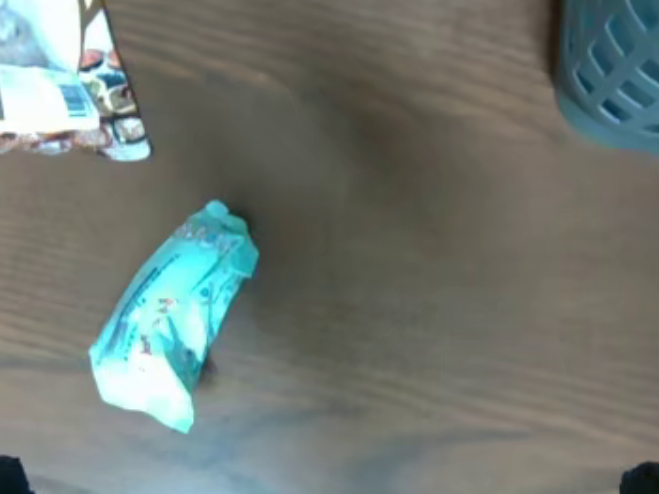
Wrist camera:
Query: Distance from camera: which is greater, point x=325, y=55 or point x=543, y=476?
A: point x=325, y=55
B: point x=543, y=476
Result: A
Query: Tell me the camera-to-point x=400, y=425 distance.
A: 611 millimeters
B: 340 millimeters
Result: B
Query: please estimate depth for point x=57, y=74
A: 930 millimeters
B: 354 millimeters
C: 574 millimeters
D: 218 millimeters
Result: B
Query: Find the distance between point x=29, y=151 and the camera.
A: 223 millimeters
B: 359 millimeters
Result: B
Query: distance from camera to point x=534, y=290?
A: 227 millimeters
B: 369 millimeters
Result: B
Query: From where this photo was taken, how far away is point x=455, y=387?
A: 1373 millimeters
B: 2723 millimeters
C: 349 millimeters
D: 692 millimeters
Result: C
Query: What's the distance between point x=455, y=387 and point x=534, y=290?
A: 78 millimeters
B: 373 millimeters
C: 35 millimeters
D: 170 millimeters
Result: A
